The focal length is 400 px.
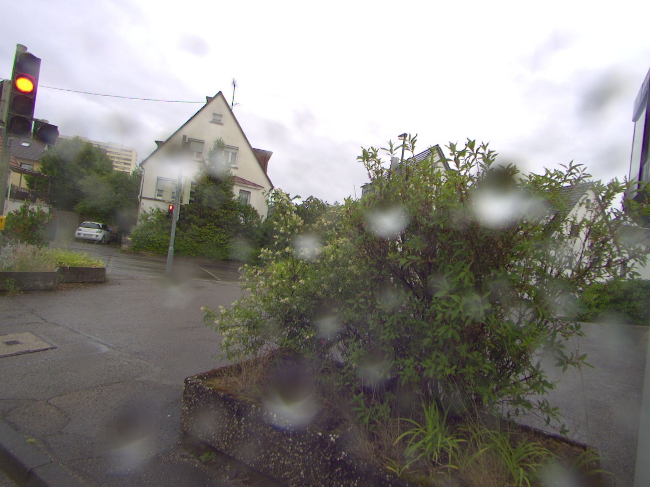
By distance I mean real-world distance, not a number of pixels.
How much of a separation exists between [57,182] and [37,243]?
1358 inches

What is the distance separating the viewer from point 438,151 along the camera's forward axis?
2385 mm

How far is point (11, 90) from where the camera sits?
555 cm

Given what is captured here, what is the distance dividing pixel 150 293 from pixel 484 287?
7.99m

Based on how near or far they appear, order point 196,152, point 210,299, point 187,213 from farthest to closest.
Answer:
point 196,152 > point 187,213 > point 210,299

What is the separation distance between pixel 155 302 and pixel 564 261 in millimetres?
7024

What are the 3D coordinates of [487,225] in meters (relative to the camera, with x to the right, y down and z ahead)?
(0.82, -0.09, 1.98)

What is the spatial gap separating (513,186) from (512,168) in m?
0.14

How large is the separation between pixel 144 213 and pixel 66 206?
17923 mm

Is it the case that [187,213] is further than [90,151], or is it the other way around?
[90,151]

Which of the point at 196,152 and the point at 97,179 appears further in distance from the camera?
the point at 97,179

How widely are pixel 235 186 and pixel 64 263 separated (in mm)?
19581

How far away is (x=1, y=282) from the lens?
6545 millimetres

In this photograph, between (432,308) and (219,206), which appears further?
(219,206)

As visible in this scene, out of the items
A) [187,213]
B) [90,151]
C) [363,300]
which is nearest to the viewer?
[363,300]

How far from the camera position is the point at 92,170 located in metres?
38.1

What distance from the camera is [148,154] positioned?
86.6 ft

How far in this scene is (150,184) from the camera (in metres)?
26.8

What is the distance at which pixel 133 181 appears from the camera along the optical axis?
101 feet

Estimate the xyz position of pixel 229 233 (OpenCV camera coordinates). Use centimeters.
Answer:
(-589, -61, 2530)

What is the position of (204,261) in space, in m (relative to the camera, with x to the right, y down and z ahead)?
(-7.31, 1.10, 24.78)

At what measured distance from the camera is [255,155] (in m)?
28.4

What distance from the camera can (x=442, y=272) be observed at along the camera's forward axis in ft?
6.79
